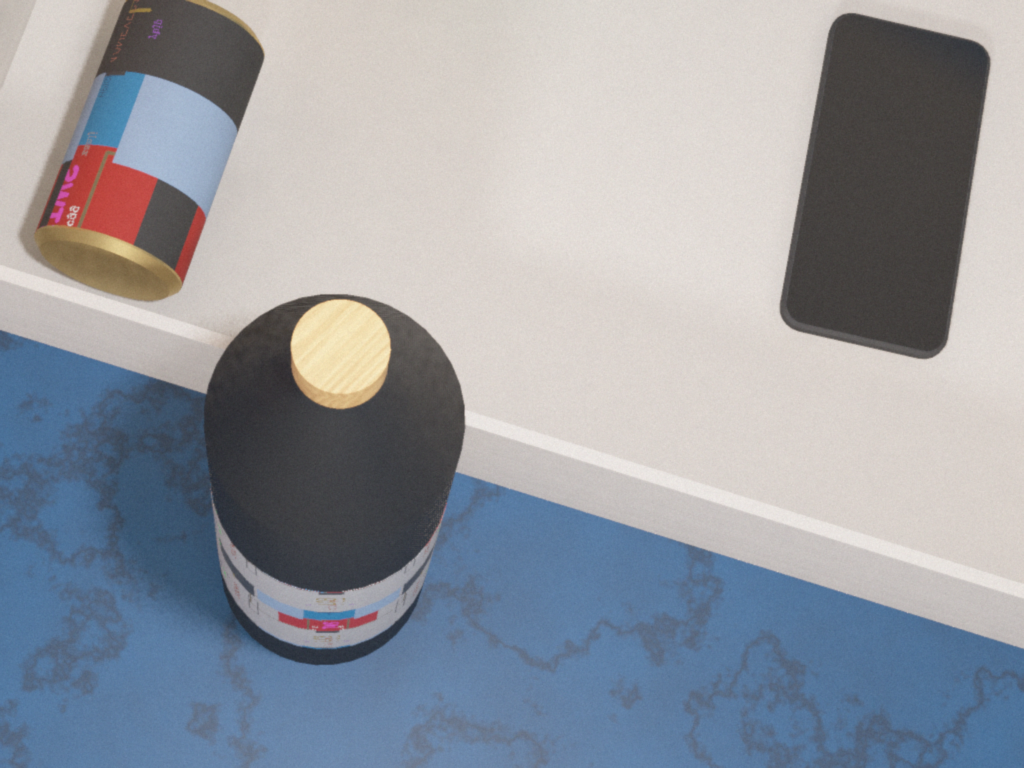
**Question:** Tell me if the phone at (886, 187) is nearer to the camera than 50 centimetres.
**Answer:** no

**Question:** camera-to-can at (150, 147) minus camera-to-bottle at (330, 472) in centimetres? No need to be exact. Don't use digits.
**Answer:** twenty-three centimetres

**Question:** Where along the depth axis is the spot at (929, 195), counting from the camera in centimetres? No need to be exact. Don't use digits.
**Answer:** one hundred six centimetres

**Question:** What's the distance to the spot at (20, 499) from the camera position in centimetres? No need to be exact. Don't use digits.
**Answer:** ninety-nine centimetres

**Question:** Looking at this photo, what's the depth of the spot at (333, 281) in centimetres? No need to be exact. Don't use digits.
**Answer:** one hundred three centimetres

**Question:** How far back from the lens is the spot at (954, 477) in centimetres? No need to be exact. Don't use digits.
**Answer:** one hundred three centimetres

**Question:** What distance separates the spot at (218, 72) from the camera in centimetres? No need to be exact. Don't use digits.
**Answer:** ninety-nine centimetres

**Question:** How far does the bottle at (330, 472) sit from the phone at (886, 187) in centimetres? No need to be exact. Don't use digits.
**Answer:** forty-one centimetres

